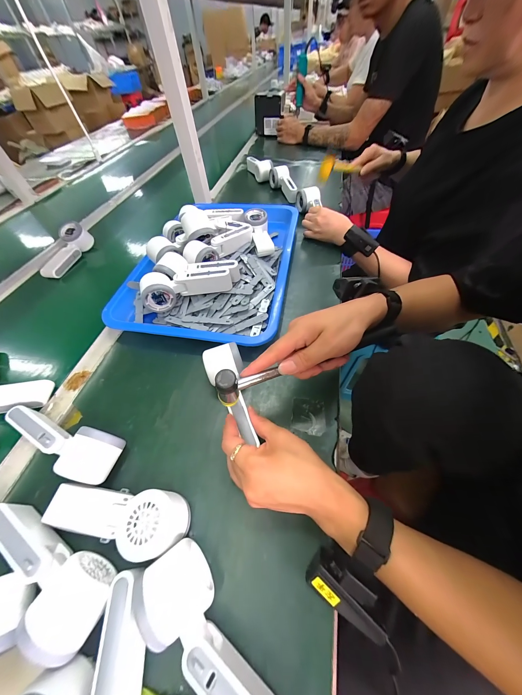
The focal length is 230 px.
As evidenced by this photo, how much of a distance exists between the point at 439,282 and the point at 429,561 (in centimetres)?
34.8

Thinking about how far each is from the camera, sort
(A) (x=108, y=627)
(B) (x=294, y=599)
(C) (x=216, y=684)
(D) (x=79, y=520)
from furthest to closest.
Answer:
(D) (x=79, y=520), (B) (x=294, y=599), (A) (x=108, y=627), (C) (x=216, y=684)

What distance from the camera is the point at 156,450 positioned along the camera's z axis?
316 mm

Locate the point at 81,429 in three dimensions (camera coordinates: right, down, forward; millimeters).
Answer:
(-221, 101, 286)

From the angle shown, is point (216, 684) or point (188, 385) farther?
point (188, 385)

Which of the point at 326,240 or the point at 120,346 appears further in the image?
the point at 326,240

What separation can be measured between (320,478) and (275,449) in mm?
53

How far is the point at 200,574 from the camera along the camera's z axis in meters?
0.22

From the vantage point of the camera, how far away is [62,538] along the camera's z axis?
0.26m

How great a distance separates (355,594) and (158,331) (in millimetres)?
406

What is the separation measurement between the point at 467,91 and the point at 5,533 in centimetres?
108.1

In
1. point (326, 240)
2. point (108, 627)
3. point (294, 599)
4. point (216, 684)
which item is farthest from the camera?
point (326, 240)

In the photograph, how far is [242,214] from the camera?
586 millimetres

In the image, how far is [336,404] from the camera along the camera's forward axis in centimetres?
34.8

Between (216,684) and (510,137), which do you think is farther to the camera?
(510,137)

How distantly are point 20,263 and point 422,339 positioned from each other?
129.4 centimetres

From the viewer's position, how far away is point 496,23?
1.032ft

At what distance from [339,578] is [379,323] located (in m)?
0.28

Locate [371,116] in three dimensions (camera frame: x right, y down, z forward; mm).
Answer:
(426, -896, 902)

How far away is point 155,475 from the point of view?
294 millimetres

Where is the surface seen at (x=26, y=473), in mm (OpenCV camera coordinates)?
(-308, 166, 306)

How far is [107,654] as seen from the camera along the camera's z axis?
0.629 ft

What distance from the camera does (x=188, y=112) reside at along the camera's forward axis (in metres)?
0.59
